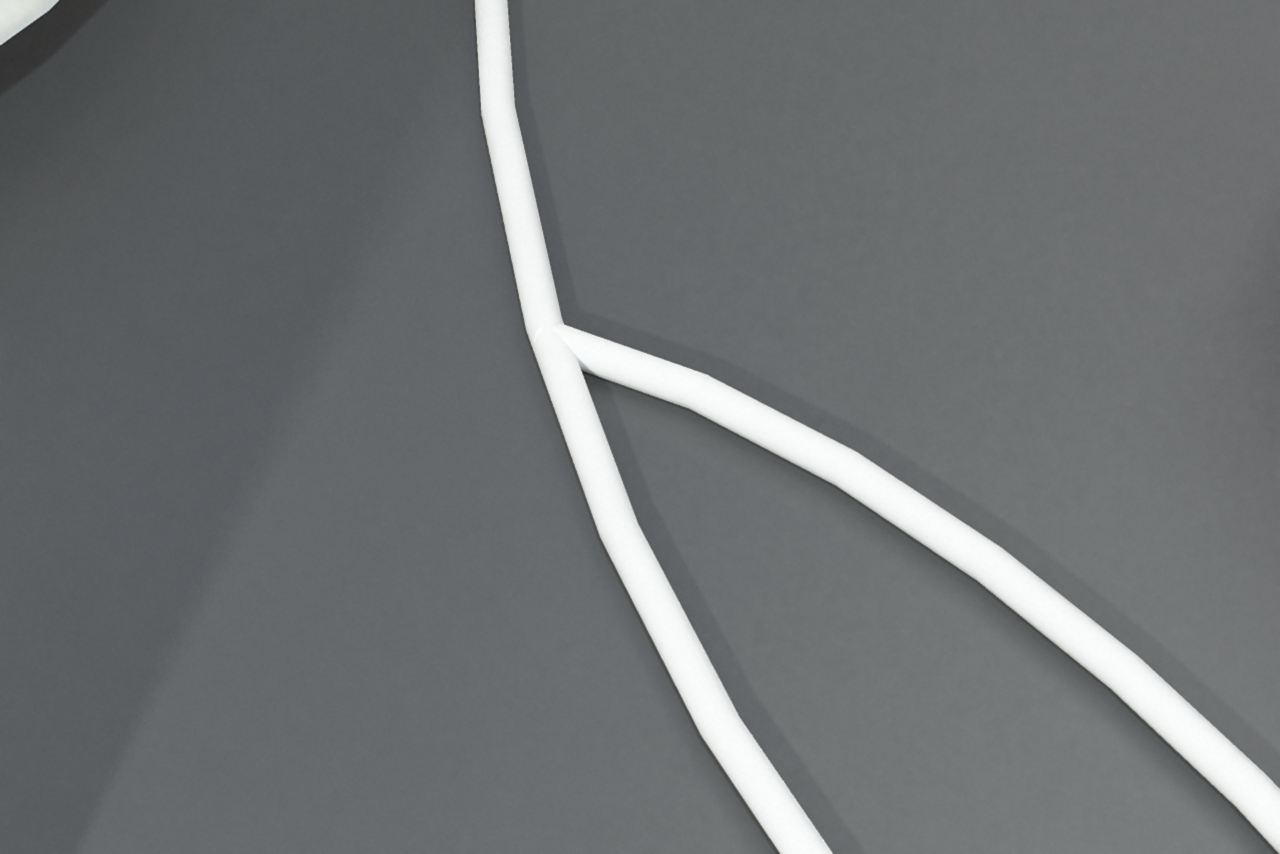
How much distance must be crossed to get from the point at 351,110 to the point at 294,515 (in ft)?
0.299

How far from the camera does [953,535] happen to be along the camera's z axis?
1.432ft

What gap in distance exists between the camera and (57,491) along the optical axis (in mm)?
457

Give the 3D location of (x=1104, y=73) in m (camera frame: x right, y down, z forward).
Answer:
(0.071, -0.054, 0.519)

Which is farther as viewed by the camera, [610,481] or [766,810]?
[610,481]

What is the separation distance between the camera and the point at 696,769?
1.360ft

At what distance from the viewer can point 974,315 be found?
477mm

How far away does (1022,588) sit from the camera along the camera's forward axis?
0.429 meters

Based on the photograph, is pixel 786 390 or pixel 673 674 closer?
pixel 673 674

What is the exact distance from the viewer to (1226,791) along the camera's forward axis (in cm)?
40.5

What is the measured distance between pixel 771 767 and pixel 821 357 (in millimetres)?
82

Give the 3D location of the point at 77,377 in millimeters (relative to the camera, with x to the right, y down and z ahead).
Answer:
(-79, -7, 475)

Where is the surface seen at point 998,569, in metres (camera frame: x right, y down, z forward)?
(0.046, 0.018, 0.432)

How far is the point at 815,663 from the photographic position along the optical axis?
427 mm

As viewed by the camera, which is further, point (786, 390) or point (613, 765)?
point (786, 390)

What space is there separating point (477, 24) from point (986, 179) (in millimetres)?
86

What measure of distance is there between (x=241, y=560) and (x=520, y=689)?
0.148 feet

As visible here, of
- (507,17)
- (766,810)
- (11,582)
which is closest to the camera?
(766,810)

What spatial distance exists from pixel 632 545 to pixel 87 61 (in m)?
0.148

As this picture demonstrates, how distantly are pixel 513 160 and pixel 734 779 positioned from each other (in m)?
0.126

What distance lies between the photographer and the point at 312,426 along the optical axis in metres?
0.465

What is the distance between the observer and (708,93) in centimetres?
51.9

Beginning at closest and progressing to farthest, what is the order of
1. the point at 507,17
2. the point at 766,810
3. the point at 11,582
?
1. the point at 766,810
2. the point at 11,582
3. the point at 507,17
